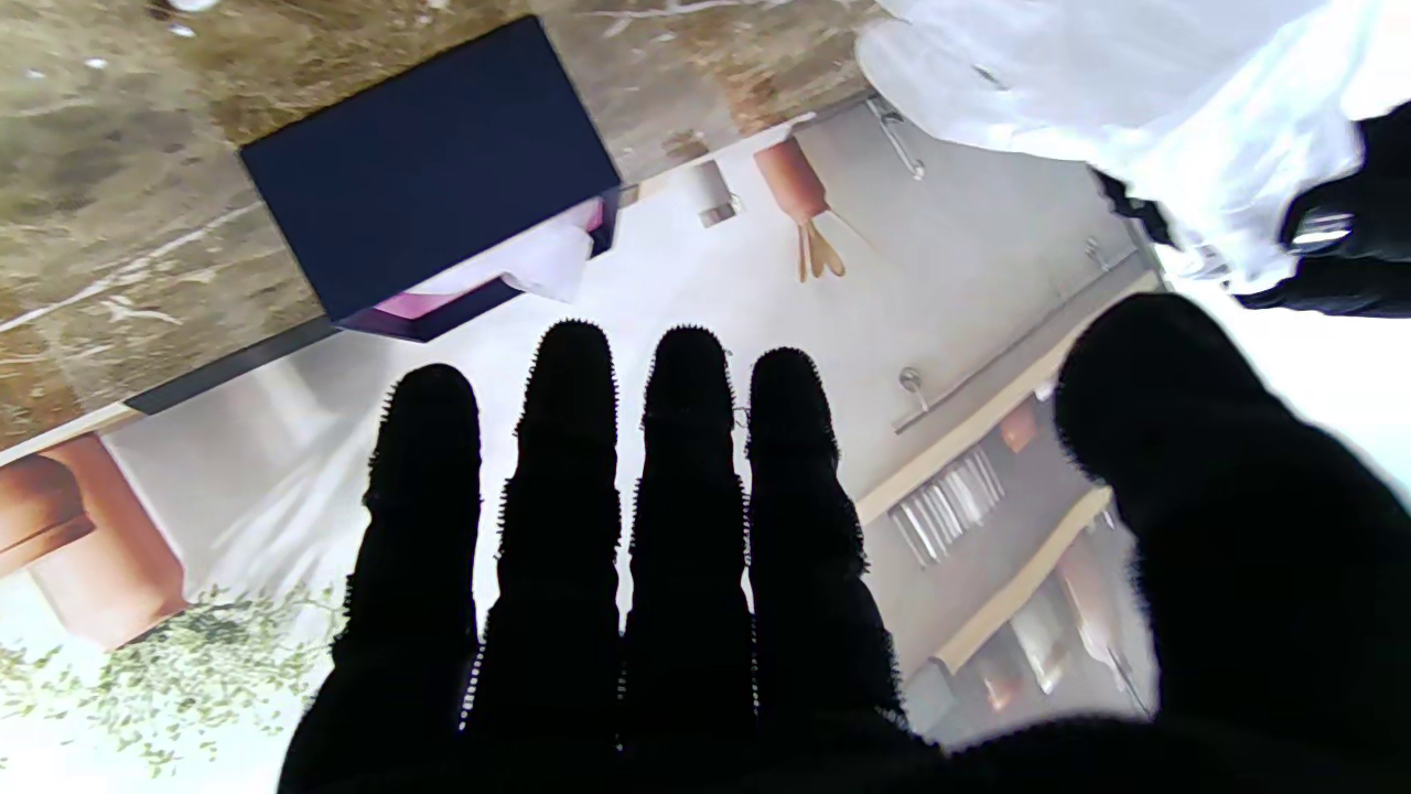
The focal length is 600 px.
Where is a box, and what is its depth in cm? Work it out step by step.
Location: (453, 156)
Edge pixels: (298, 262), (588, 117)
Size in the image = sqrt((588 - 298)^2 + (262 - 117)^2) = 324 px
Physical size: about 12.4 cm
Depth = focal length * physical size / size in the image = 600 * 12.4 / 324 = 23.0 cm
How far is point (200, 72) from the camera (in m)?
0.182
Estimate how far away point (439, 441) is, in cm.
9.8
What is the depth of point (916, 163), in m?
0.797
